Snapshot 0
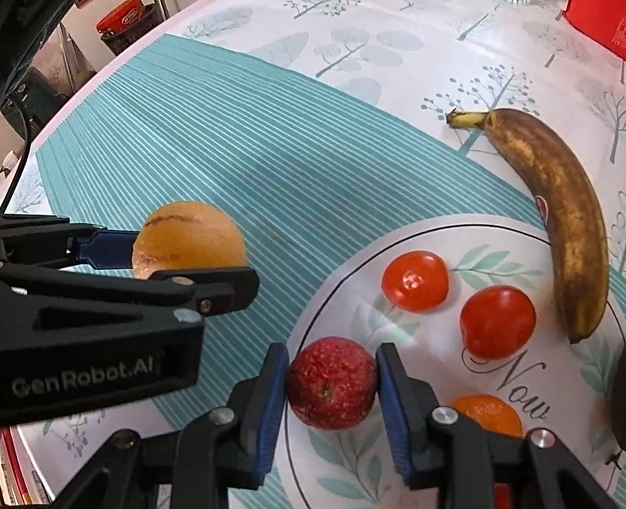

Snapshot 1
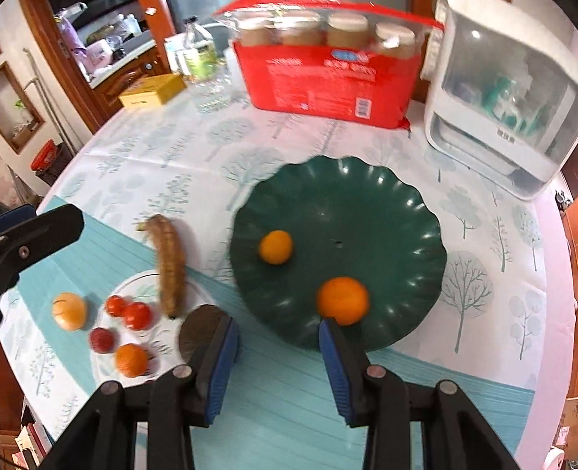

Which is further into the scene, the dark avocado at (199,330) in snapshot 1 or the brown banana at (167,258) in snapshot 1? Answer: The farther one is the brown banana.
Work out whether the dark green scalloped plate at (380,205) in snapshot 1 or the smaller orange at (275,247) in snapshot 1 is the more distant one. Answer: The dark green scalloped plate is more distant.
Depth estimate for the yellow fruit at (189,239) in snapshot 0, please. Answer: It's 127 mm away.
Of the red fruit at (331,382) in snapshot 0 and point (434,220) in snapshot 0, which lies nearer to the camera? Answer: It looks like the red fruit at (331,382) in snapshot 0 is nearer.
